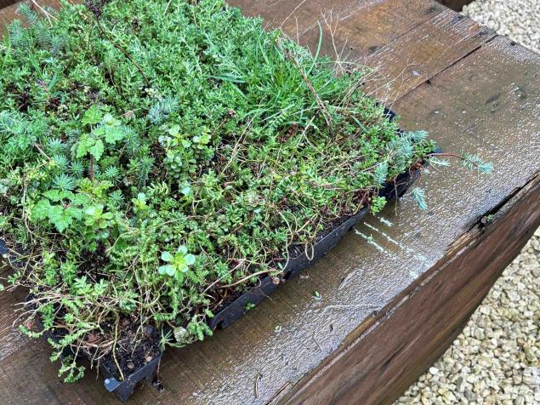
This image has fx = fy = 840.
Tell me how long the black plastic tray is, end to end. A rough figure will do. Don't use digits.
forty-nine centimetres
